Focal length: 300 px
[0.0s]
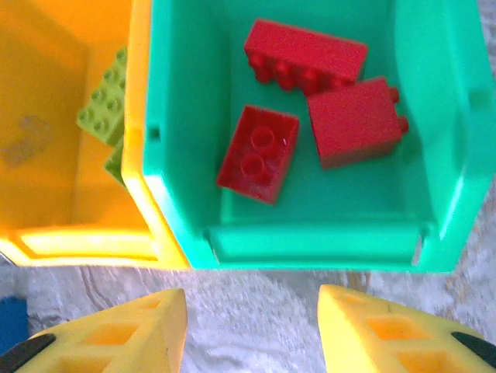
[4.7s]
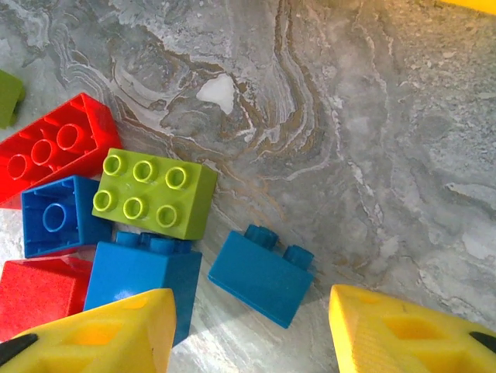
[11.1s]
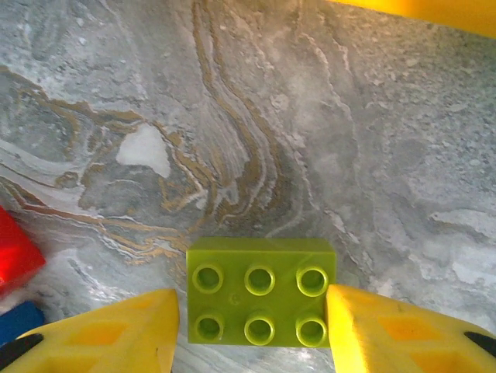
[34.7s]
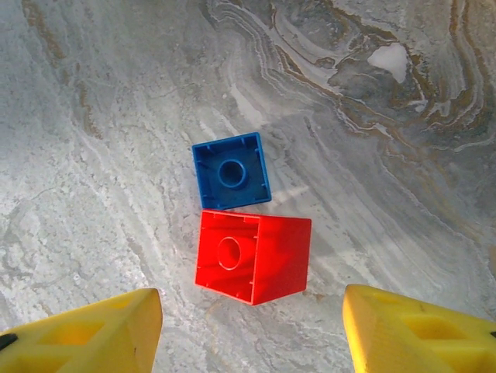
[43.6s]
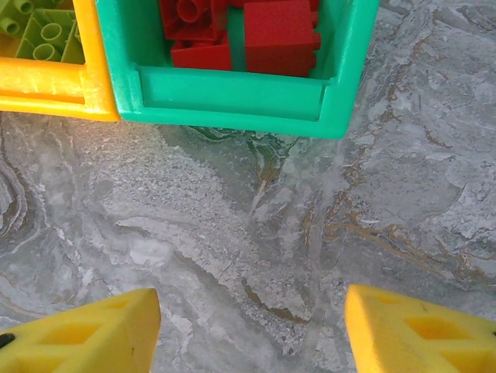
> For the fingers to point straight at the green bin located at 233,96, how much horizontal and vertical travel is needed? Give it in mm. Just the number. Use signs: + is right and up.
(-8, +48)
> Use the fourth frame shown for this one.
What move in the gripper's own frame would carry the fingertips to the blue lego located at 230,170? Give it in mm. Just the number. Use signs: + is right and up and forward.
(-10, +17, +65)
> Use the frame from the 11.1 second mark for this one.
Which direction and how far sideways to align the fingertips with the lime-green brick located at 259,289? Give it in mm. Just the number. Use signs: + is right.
+2
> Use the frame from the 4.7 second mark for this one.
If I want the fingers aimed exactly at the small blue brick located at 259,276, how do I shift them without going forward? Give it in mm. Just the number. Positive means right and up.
(+3, +3)
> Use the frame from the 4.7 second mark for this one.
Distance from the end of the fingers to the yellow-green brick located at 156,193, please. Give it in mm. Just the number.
62
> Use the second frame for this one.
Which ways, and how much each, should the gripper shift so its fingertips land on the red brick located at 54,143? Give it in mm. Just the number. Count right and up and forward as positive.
(-96, +28, +73)
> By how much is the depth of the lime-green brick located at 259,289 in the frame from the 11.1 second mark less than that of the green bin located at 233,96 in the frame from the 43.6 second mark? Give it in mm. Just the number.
57
